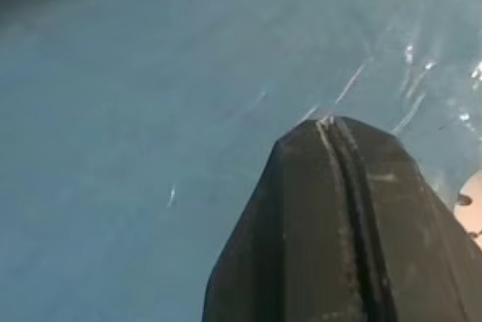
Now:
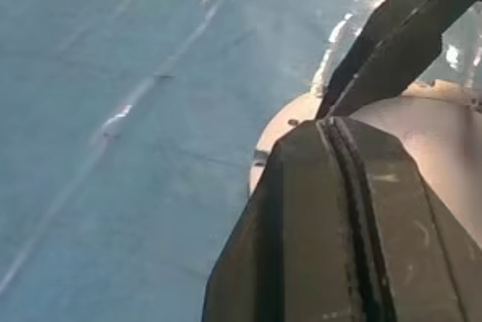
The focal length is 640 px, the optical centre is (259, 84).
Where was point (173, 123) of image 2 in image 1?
hidden
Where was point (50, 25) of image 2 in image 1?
[285, 103]
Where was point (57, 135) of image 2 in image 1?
hidden
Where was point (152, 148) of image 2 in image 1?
hidden
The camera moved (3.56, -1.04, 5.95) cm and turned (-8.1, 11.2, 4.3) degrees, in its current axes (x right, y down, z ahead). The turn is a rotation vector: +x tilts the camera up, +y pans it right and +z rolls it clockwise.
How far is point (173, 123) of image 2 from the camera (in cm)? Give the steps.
Same point in image 1: hidden, so can't triangulate
Estimated depth ≈ 22.6 cm
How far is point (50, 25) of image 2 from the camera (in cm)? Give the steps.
Same point in image 1: (285, 103)
Lens distortion: small
Without the rotation = (285, 103) rotated by (8.1, -11.2, -4.3) degrees = (157, 14)
Disparity in x = 157 - 50 = 107 px
Pixels from centre = 157 - 259 = -102 px
Depth = (focal length * move right - pixels from centre * move ahead) / disparity = (640 * 3.56 - (-102) * 5.95) / 107 = (2278.4 - (-606.9)) / 107 = 2885.3 / 107 = 27.0 cm
